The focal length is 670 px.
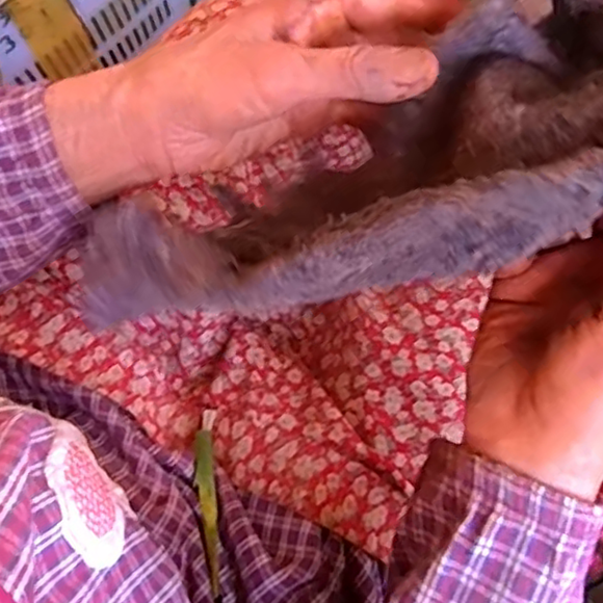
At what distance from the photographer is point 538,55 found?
0.805 feet

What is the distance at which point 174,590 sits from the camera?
27.6 cm

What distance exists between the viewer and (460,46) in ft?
0.80

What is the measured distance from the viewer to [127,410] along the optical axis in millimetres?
387

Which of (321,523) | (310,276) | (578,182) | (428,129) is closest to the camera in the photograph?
(578,182)

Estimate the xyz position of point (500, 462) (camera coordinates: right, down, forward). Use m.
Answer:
(0.070, 0.056, 0.236)

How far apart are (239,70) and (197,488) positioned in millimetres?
239

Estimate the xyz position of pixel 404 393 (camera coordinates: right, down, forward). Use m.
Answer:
(0.059, 0.052, 0.384)

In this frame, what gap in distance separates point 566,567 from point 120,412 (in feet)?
0.82

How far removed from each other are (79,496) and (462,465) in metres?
0.14

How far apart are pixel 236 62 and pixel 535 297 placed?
147 millimetres

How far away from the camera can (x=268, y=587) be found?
34.2 cm

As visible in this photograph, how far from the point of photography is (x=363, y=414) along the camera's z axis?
0.39 m

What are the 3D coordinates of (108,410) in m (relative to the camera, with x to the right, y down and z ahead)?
(-0.107, 0.060, 0.378)

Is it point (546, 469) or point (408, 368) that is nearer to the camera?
point (546, 469)

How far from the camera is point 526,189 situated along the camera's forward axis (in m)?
0.19

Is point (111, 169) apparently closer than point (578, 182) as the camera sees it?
No

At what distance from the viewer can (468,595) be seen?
23.7cm

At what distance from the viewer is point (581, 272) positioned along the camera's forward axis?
25.4cm

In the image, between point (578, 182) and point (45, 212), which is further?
point (45, 212)

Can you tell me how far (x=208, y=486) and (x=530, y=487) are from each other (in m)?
0.20

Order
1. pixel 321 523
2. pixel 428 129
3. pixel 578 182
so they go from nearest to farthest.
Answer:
pixel 578 182 → pixel 428 129 → pixel 321 523

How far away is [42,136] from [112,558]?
16.1 centimetres
